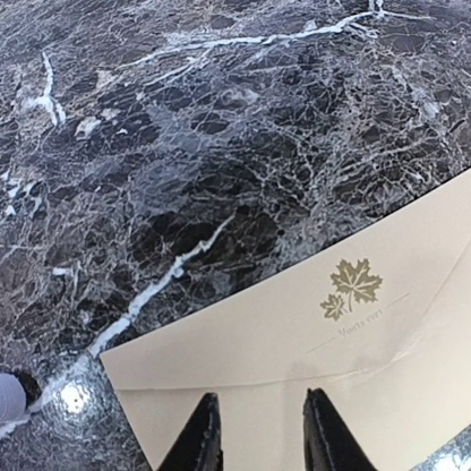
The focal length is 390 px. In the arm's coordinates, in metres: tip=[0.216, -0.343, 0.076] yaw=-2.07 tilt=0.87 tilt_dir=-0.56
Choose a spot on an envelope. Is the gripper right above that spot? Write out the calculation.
Envelope: pixel (421, 317)
Going straight down, the gripper lands at: (254, 395)
Gap right in the picture ≈ 0.077 m
Gap up in the picture ≈ 0.030 m
Picture right, in the arm's axes = (cos(yaw), sin(yaw)) = (cos(-2.07), sin(-2.07)) = (-0.479, -0.878)
Picture up, in the arm's axes = (-sin(yaw), cos(yaw)) = (0.878, -0.479)
Move = gap right × picture right + gap up × picture up = 0.077 × (-0.479, -0.878) + 0.030 × (0.878, -0.479) = (-0.011, -0.082) m
Goal = tip + move = (0.216, -0.343) + (-0.011, -0.082) = (0.205, -0.425) m
Distance to move = √((-0.011)² + (-0.082)²) = 0.083 m
Lined up (within 0.02 m)? 0.083 ≥ 0.02, so no
